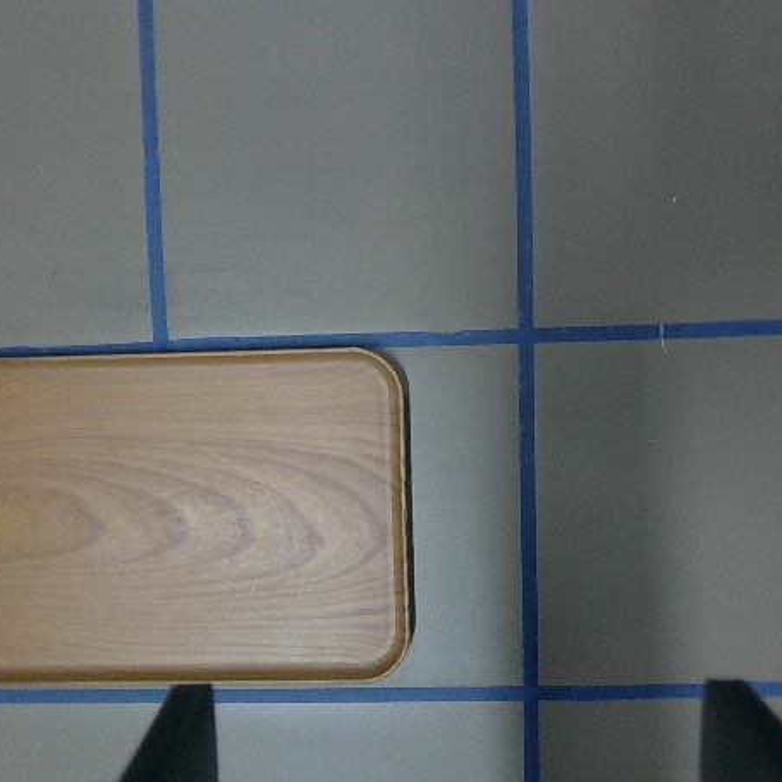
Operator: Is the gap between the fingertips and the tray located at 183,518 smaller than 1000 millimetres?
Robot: Yes
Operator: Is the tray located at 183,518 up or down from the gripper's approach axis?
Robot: Down
